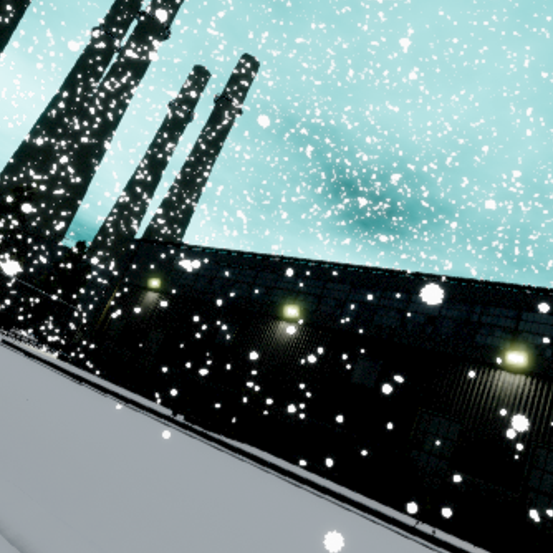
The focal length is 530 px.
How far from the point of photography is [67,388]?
15155 mm

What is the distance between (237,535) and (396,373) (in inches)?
548

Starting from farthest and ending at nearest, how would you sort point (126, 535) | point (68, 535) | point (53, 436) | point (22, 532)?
point (53, 436), point (126, 535), point (68, 535), point (22, 532)

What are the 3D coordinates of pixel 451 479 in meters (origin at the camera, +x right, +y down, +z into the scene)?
(5.22, 6.06, 15.45)

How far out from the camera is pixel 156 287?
28.1m

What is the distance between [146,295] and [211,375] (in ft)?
24.3

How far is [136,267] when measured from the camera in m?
30.0

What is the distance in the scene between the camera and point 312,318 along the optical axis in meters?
21.2

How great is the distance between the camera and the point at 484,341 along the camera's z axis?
1691 cm

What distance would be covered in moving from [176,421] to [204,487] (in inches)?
403

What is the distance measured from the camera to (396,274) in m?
19.7

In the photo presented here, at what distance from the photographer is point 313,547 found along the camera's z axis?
592 cm

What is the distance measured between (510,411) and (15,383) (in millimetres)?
13133

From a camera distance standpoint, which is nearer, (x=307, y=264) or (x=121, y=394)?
(x=121, y=394)

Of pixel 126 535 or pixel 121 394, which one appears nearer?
pixel 126 535

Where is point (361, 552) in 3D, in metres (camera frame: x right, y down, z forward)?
(1.15, 3.68, 6.94)

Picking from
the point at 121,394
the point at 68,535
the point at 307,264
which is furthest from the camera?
the point at 307,264

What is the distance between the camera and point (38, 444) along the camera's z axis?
5.46m

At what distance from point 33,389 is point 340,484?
10583mm

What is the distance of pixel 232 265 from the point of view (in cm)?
2551

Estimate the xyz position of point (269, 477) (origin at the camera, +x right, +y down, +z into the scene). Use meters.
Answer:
(-0.15, 4.91, 12.78)

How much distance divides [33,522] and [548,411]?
15.7 metres
